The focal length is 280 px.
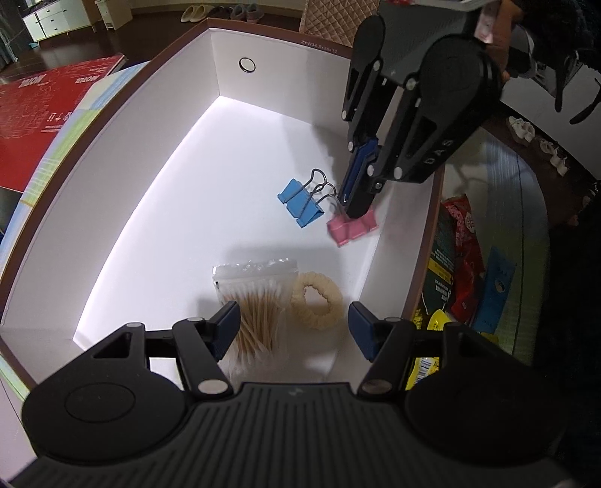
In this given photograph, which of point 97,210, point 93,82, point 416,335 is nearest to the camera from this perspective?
point 416,335

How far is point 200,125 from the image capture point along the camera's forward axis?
29.6cm

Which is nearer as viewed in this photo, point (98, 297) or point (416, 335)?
point (416, 335)

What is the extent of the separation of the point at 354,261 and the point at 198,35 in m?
0.278

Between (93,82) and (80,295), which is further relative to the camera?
(93,82)

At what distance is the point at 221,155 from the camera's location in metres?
0.284

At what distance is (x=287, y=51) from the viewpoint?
0.229m

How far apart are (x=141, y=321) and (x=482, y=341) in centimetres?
25.4

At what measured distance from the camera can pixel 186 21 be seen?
5.469ft

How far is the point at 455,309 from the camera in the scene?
0.222 meters

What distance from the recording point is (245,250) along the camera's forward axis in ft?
0.821

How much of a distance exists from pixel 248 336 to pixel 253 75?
0.873ft

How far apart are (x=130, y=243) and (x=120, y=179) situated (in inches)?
2.57

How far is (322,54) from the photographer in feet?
0.716

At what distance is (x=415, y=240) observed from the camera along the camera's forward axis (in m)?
0.162

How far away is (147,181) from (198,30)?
0.167 metres

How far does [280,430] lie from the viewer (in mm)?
45

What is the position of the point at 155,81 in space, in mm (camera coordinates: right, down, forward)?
(-129, -138, 198)

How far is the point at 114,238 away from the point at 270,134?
0.203 m

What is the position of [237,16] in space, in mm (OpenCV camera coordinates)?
(-473, -1690, 1620)

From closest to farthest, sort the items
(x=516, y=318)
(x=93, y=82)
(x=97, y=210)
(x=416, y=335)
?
1. (x=416, y=335)
2. (x=97, y=210)
3. (x=516, y=318)
4. (x=93, y=82)

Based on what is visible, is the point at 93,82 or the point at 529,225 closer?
the point at 529,225

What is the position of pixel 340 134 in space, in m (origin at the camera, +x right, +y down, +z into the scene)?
(0.049, -0.117, 0.309)
